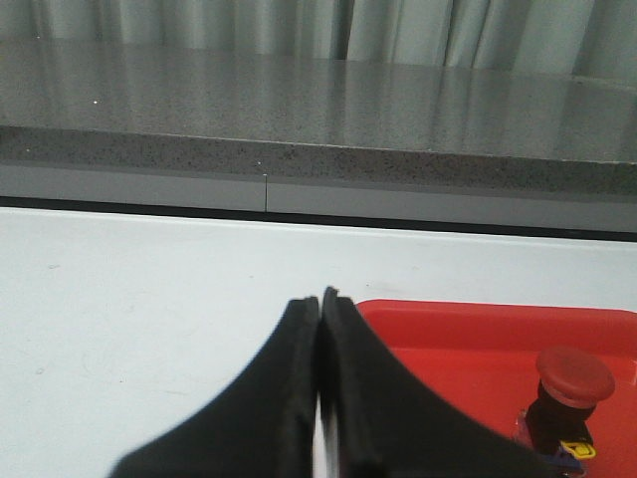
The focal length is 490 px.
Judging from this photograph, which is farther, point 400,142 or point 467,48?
point 467,48

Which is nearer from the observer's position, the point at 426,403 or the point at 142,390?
the point at 426,403

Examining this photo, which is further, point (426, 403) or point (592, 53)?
point (592, 53)

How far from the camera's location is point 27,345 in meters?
0.365

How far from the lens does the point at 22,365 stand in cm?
34.6

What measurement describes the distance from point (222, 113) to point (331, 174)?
0.579 feet

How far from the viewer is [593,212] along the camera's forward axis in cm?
55.8

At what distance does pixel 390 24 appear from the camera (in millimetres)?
1064

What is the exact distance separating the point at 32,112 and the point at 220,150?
0.769 ft

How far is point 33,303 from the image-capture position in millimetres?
409

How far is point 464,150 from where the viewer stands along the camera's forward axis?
1.750 ft

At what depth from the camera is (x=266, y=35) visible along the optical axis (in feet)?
3.449

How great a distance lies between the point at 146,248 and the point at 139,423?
0.731 feet

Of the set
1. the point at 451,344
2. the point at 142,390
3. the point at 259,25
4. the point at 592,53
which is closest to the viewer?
the point at 142,390

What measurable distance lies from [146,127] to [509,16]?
2.790 ft

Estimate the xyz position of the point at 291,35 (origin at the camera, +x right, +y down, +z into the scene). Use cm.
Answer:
(-6.2, -39.9, 107.8)

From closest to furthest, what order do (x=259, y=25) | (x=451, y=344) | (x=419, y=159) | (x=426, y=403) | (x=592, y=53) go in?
1. (x=426, y=403)
2. (x=451, y=344)
3. (x=419, y=159)
4. (x=259, y=25)
5. (x=592, y=53)

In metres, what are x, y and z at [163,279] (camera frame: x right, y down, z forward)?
(-0.143, 0.057, 0.451)

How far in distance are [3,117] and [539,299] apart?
1.937ft

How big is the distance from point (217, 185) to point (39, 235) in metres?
0.187

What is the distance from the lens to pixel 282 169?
0.536 m

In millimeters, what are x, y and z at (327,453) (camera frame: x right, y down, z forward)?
(2, 46, 96)

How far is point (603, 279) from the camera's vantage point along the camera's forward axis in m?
0.494
